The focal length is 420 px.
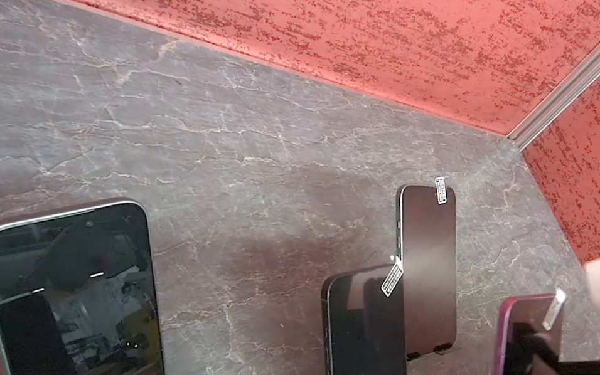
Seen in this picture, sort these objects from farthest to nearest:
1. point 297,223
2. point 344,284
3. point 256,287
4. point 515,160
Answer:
point 515,160 → point 297,223 → point 256,287 → point 344,284

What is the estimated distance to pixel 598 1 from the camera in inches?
25.73

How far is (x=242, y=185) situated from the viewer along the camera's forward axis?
1.548 feet

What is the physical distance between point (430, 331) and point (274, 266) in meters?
0.161

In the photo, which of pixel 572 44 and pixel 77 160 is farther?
pixel 572 44

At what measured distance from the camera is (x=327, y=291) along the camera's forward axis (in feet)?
0.876

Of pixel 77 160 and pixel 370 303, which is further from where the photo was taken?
pixel 77 160

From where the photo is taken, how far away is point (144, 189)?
422mm

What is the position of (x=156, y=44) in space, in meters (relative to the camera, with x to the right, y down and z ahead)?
(-0.153, -0.146, 0.545)

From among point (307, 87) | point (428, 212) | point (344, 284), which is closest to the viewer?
point (344, 284)

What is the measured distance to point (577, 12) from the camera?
665 mm

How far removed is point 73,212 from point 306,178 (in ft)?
1.024

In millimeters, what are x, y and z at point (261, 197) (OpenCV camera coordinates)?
(-36, 12, 472)

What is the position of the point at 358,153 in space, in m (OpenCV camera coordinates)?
(0.083, -0.042, 0.590)

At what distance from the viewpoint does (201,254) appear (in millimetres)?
404

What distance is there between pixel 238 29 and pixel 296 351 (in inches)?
16.03

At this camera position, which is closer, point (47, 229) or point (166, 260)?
point (47, 229)

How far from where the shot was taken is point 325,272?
1.459 ft

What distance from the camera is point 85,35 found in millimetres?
507

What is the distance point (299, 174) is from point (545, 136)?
2.076ft

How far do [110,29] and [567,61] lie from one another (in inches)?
29.34

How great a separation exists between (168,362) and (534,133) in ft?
2.741

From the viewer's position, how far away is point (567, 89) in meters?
0.792
